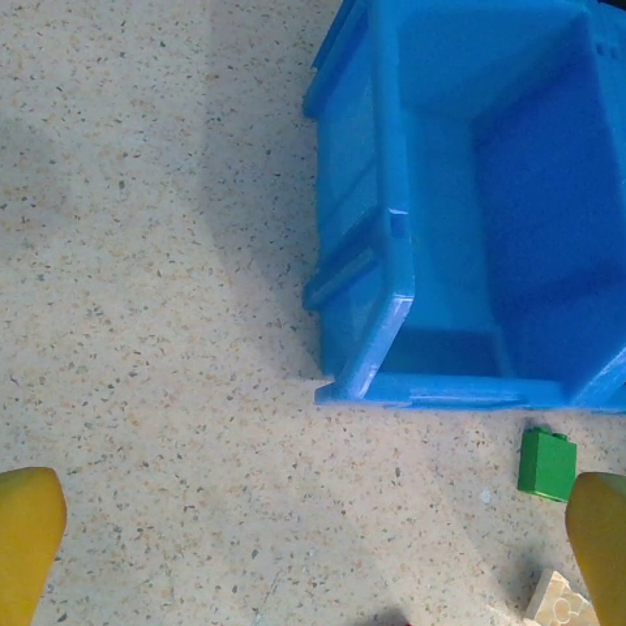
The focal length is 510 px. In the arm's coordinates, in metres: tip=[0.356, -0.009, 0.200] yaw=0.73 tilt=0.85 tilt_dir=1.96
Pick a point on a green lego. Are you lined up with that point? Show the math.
Green lego: pixel (548, 455)
Spot straight below the gripper: (184, 484)
Error right in the image: about 0.226 m
Error up in the image: about 0.020 m
Image right, in the arm's axes = (cos(yaw), sin(yaw)) = (cos(0.73), sin(0.73)) = (0.745, 0.667)
Image up, in the arm's axes = (-sin(yaw), cos(yaw)) = (-0.667, 0.745)
Move = error right * image right + error up * image up = 0.226 * (0.745, 0.667) + 0.020 * (-0.667, 0.745) = (0.155, 0.166) m
Target = tip + move = (0.356, -0.009) + (0.155, 0.166) = (0.511, 0.157) m
Distance to move = sqrt(0.155^2 + 0.166^2) = 0.227 m
Lined up (within 0.02 m)? 0.227 >= 0.02, so no
